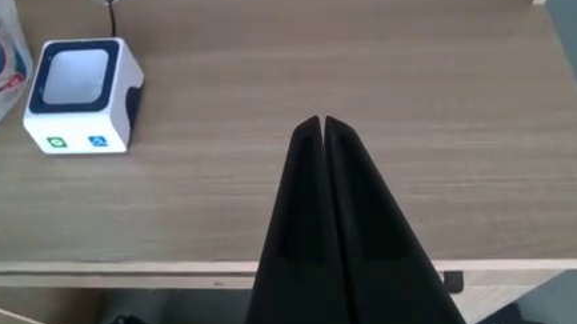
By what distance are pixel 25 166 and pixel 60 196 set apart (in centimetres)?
6.2

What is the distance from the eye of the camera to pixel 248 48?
0.54 metres

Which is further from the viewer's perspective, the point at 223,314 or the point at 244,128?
the point at 223,314

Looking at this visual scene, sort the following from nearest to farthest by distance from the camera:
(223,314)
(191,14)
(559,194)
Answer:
(559,194) → (191,14) → (223,314)

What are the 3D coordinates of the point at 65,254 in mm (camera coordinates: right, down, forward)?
(-209, 87, 408)

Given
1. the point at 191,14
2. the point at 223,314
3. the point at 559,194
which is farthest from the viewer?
the point at 223,314

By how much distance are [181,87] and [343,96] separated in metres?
0.19

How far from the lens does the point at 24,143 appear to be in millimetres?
477

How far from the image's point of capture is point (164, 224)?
42.2cm

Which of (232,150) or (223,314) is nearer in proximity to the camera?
(232,150)

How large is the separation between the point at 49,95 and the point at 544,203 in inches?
19.90

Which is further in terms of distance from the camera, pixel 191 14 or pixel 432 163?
pixel 191 14

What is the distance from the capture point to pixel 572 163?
45.3 cm

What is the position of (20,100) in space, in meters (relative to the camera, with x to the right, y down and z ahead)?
(-0.318, -0.073, 0.510)

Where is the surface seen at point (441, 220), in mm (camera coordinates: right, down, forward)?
(147, 56, 420)

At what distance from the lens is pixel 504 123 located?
47.5cm

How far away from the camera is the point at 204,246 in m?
0.41

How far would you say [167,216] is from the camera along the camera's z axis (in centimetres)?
42.6

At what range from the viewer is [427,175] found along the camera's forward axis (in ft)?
1.46

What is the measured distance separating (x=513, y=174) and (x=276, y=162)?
0.24 metres

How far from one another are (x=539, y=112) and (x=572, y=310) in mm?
827

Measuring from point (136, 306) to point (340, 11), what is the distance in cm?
83.1

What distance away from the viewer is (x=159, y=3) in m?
0.59
